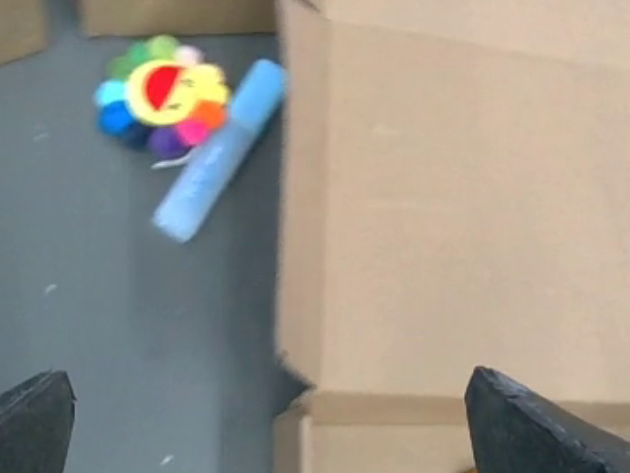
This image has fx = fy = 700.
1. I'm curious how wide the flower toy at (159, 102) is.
roughly 0.070m
